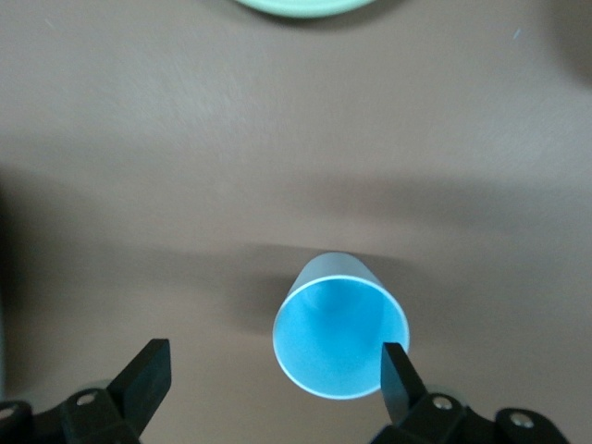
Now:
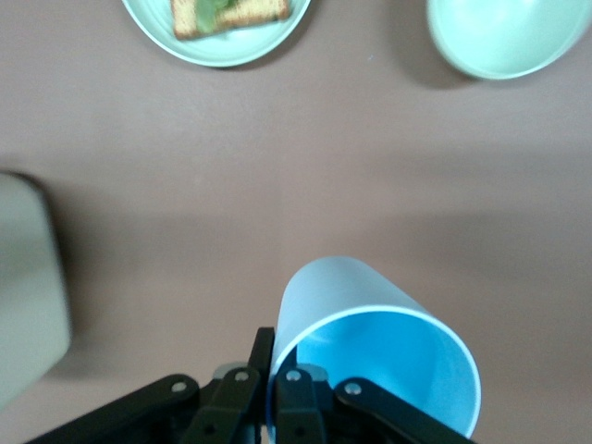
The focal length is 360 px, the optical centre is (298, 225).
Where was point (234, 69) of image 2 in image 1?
[305, 27]
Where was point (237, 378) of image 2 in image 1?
on the gripper
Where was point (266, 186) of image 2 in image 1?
[326, 209]
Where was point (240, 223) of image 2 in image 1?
[279, 258]
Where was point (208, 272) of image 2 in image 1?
[221, 322]
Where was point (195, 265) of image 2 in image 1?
[203, 311]
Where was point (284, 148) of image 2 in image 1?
[361, 156]
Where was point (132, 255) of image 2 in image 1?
[112, 286]
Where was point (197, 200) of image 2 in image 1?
[219, 217]
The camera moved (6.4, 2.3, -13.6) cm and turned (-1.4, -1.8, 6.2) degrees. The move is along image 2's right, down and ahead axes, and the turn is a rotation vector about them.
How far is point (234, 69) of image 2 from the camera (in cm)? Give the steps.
In image 1: (305, 27)
Lens distortion: small
Without the rotation = (305, 27) rotated by (1.4, 1.8, -6.2) degrees = (294, 15)
Parallax in x = 294 - 234 = 60 px
Pixels from centre = 294 - 298 = -4 px
Depth = (focal length * move right - pixels from centre * move ahead) / parallax = (360 * 6.4 - (-4) * (-13.6)) / 60 = (2304 - 54.4) / 60 = 2249.6 / 60 = 37.5 cm
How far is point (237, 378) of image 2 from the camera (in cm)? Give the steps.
In image 1: it moves with the camera, so can't triangulate
Estimated depth: about 11.7 cm
